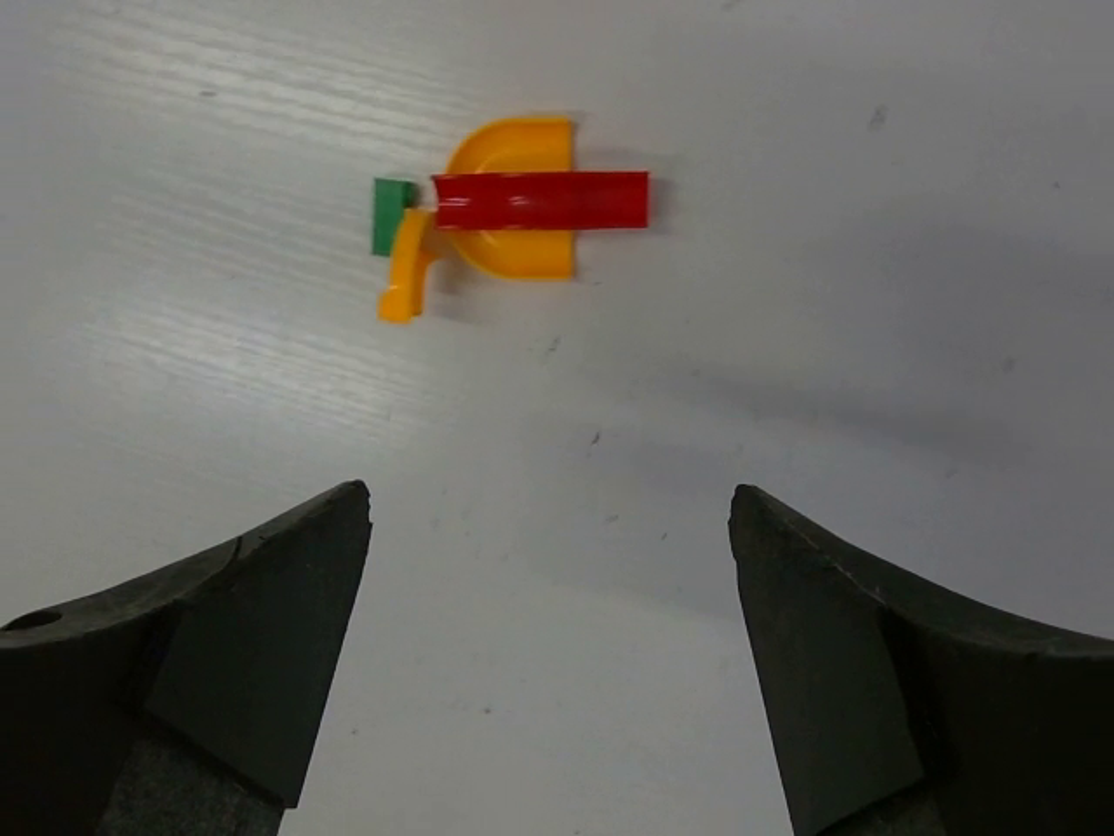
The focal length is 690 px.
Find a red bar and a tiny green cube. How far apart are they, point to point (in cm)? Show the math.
Red bar: pixel (535, 199), depth ≈ 19.1 cm
Tiny green cube: pixel (392, 195), depth ≈ 21.0 cm
Gap in the image plane ≈ 4.6 cm
Depth gap = 21.0 − 19.1 = 1.9 cm
Straight-line distance = √(gap in the image plane² + depth gap²) = √(4.6² + 1.9²) = 5.0 cm
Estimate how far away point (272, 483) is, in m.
0.251
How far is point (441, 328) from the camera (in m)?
0.229
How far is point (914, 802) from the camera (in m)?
0.070
